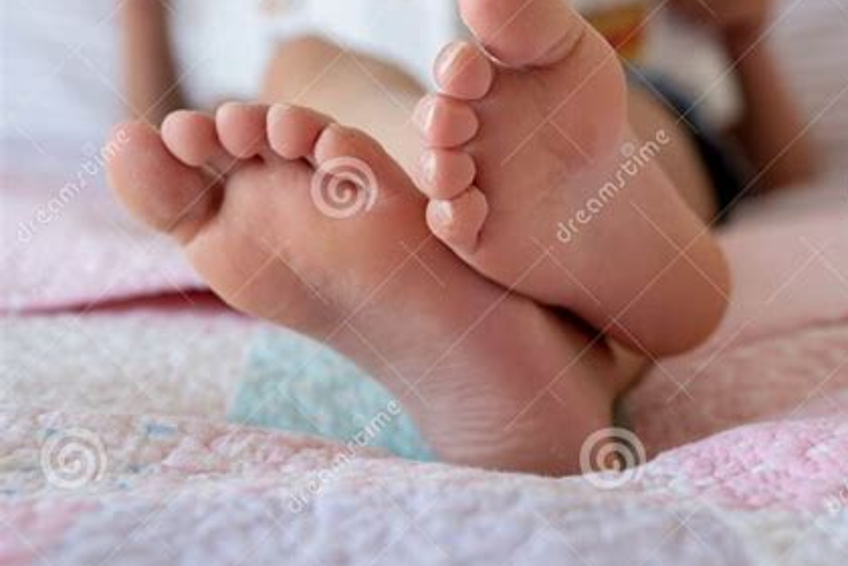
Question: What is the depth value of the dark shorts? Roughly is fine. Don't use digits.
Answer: One hundred seventy-one centimetres.

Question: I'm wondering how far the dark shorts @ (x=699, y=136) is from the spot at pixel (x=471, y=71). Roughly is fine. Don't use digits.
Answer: Forty-five centimetres.

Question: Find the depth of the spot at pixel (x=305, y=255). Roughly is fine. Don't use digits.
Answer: One hundred thirty-one centimetres.

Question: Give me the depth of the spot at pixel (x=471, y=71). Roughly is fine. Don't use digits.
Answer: One hundred twenty-eight centimetres.

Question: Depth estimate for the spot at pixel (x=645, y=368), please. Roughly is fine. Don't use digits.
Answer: One hundred forty-four centimetres.

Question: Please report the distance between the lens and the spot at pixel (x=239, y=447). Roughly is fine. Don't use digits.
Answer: One hundred thirty-one centimetres.

